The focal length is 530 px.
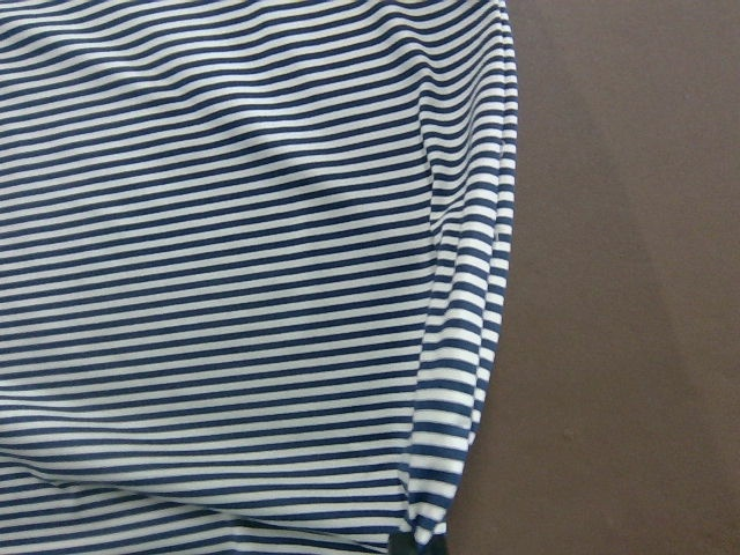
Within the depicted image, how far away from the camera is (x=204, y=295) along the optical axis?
237mm

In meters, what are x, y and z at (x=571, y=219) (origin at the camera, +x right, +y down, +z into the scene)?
(0.083, -0.023, 0.221)

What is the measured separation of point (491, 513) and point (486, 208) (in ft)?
0.41

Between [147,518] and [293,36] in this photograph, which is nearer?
[147,518]

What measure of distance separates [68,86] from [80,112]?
0.051ft

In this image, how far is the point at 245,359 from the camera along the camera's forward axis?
23.0cm

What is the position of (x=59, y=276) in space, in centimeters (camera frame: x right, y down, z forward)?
(-14.4, 0.1, 24.7)

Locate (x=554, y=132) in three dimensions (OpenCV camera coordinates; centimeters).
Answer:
(7.7, -6.0, 22.4)

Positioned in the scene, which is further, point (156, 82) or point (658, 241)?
point (156, 82)

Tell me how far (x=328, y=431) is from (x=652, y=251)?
150 mm

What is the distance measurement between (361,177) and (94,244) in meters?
0.13

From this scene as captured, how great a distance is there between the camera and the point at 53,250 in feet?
0.82

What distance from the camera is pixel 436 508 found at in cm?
16.1

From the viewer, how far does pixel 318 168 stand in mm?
234

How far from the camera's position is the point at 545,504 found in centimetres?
21.6

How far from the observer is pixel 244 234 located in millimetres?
237

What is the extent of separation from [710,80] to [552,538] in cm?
19.7

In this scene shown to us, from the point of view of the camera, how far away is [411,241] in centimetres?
22.8

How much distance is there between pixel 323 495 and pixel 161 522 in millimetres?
68

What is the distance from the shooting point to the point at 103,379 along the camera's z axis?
0.24 metres
